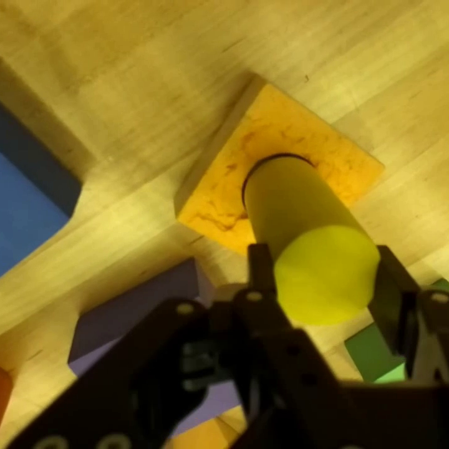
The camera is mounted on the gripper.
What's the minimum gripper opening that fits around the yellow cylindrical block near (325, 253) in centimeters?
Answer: 3.0 cm
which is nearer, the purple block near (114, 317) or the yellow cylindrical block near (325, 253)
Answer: the yellow cylindrical block
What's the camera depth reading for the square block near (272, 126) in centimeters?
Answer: 20.0 cm
